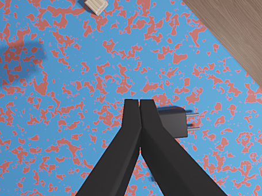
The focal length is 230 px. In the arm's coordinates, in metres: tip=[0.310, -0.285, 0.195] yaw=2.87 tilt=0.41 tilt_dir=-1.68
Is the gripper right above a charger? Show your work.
Charger: pixel (176, 122)
Going straight down, the gripper lands at: (136, 78)
Error right in the picture ≈ 0.051 m
Error up in the picture ≈ -0.053 m
Picture right, in the arm's axes = (cos(yaw), sin(yaw)) = (cos(2.87), sin(2.87)) = (-0.963, 0.268)
Picture up, in the arm's axes = (-sin(yaw), cos(yaw)) = (-0.268, -0.963)
Move = error right × picture right + error up × picture up = 0.051 × (-0.963, 0.268) + (-0.053) × (-0.268, -0.963) = (-0.035, 0.065) m
Goal = tip + move = (0.310, -0.285) + (-0.035, 0.065) = (0.275, -0.220) m
Length of the move = √((-0.035)² + 0.065²) = 0.074 m
Lined up (within 0.02 m)? 0.074 ≥ 0.02, so no
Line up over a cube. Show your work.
Cube: pixel (96, 3)
Going straight down, the gripper lands at: (136, 78)
Error right in the picture ≈ -0.049 m
Error up in the picture ≈ 0.090 m
Picture right, in the arm's axes = (cos(yaw), sin(yaw)) = (cos(2.87), sin(2.87)) = (-0.963, 0.268)
Picture up, in the arm's axes = (-sin(yaw), cos(yaw)) = (-0.268, -0.963)
Move = error right × picture right + error up × picture up = -0.049 × (-0.963, 0.268) + 0.090 × (-0.268, -0.963) = (0.023, -0.100) m
Goal = tip + move = (0.310, -0.285) + (0.023, -0.100) = (0.333, -0.385) m
Length of the move = √(0.023² + (-0.100)²) = 0.103 m
Lined up before the move (within 0.02 m)? 0.103 ≥ 0.02, so no
